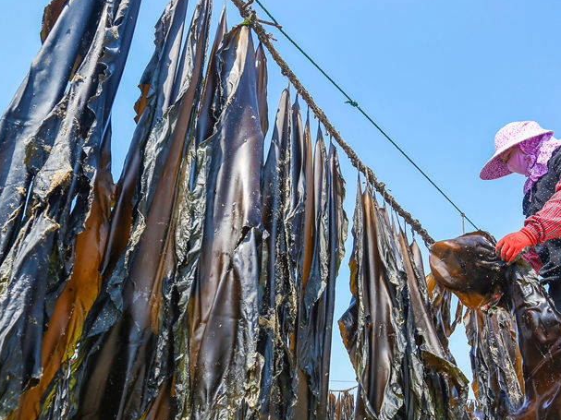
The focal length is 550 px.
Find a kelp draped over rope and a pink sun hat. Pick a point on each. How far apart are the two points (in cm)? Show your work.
Kelp draped over rope: pixel (392, 380), depth: about 204.6 cm
Pink sun hat: pixel (509, 142), depth: about 244.2 cm
Difference in the image plane: about 114.0 cm
Depth difference = 244.2 - 204.6 = 39.6 cm
Straight-line distance = sqrt(difference in the image plane^2 + depth difference^2) = sqrt(114.0^2 + 39.6^2) = 120.7 cm
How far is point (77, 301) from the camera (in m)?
1.34
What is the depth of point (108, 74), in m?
1.39
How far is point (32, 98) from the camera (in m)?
1.32
